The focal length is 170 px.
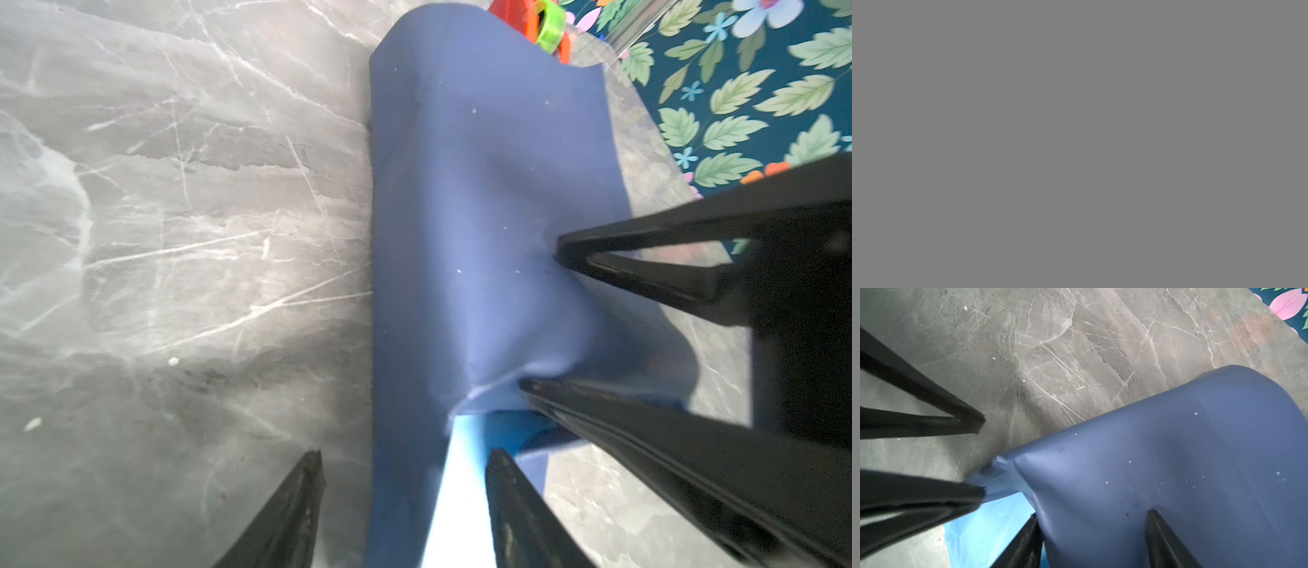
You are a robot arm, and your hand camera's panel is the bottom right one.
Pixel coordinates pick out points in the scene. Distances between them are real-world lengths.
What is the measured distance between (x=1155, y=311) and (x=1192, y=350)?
7.3 cm

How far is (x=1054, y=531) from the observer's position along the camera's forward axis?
0.281ft

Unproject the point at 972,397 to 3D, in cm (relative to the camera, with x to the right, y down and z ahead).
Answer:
(-11.0, -2.9, 17.8)

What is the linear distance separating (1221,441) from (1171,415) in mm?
36

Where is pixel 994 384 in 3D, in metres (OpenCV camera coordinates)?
(-0.092, -0.043, 0.183)

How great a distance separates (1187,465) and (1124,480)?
1.60 inches

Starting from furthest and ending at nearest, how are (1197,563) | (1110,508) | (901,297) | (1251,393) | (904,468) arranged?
(901,297), (904,468), (1251,393), (1110,508), (1197,563)

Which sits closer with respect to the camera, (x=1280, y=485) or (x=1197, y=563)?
(x=1197, y=563)

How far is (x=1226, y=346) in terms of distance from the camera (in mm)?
236

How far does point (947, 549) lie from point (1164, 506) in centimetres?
16.7

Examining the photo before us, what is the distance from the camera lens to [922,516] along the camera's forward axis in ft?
0.26

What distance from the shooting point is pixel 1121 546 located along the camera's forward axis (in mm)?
89

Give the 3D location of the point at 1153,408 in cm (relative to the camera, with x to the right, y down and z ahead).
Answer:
(4.6, -1.2, 11.2)

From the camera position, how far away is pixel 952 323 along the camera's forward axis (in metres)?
0.19

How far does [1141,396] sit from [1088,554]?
16.1 cm

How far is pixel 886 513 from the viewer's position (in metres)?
0.07

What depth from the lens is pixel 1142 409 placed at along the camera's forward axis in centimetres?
11.0

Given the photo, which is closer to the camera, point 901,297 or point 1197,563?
point 1197,563

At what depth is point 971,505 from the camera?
0.09 metres

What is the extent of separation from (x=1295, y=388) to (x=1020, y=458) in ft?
1.24

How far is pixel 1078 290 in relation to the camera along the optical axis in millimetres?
227

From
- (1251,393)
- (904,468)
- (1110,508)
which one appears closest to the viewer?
(1110,508)

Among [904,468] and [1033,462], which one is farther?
[904,468]
